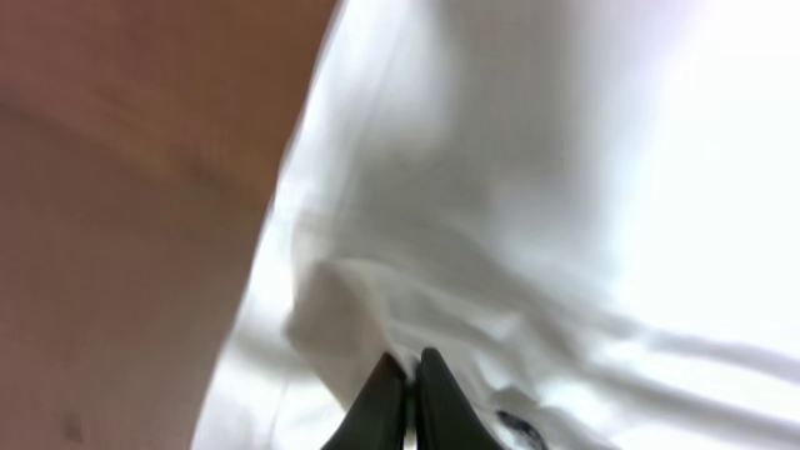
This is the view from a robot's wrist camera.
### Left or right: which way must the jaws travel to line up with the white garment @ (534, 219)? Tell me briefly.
Confirmed: right.

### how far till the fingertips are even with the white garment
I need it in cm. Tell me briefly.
Roughly 7.0cm.

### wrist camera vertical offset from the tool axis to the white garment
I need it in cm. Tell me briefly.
0.6cm up in the wrist view.

